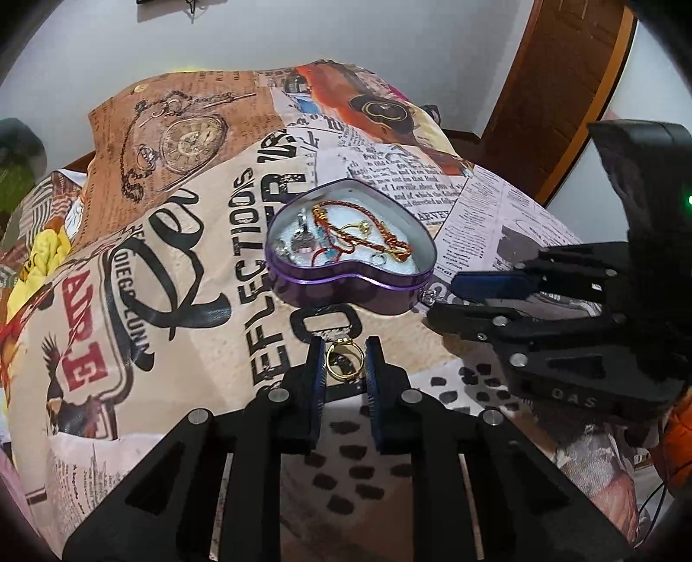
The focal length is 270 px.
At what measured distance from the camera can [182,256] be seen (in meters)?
0.183

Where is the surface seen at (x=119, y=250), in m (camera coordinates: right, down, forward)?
(-0.176, -0.022, 0.149)

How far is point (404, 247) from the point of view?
0.165m

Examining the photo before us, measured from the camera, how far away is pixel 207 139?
0.363 m

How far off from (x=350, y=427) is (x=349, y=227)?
0.119 meters

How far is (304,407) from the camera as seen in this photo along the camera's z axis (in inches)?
2.95

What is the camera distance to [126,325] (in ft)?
0.440

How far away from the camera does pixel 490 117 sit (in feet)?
5.166

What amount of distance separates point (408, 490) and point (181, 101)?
601 millimetres

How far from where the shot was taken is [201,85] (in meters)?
0.369

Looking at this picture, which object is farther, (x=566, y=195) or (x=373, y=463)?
(x=566, y=195)

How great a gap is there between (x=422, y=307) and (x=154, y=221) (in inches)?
8.78

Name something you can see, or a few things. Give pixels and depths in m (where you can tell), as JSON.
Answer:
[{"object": "gold ring", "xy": [345, 359]}, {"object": "purple heart-shaped tin", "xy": [346, 285], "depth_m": 0.146}]

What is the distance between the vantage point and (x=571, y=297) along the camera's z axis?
11.6 cm

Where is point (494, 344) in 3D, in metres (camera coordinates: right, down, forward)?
(0.068, 0.031, 0.106)

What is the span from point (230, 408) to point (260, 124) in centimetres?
39.1

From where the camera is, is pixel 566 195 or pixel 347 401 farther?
pixel 566 195

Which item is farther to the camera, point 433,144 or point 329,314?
point 433,144
